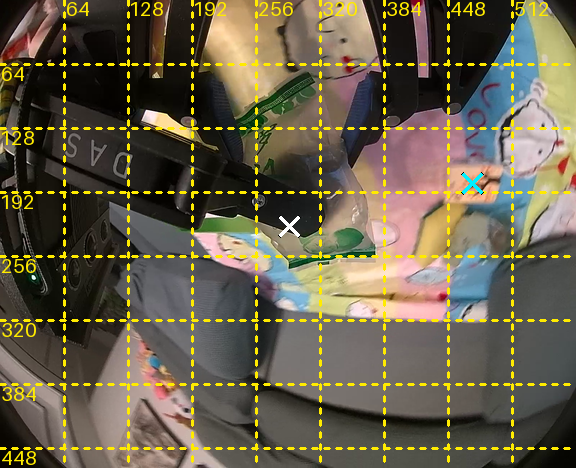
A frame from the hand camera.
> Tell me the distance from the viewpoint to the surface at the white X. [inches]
3.7 inches.
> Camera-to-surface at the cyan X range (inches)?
6.9 inches.
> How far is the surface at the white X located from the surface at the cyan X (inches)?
8.5 inches.
